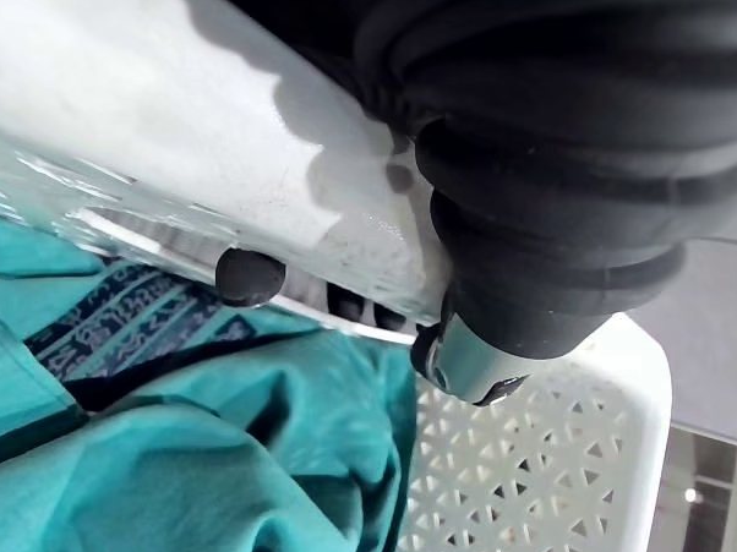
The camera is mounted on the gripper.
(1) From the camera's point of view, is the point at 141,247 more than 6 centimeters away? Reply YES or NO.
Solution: YES
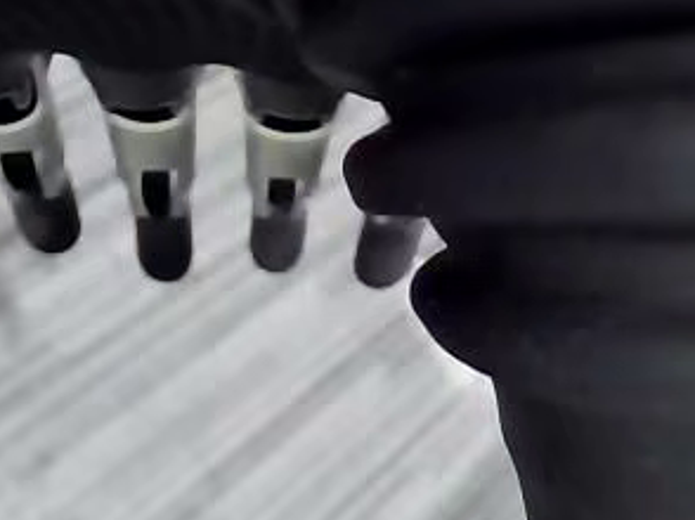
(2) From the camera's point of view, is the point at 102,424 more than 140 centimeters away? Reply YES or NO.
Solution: NO
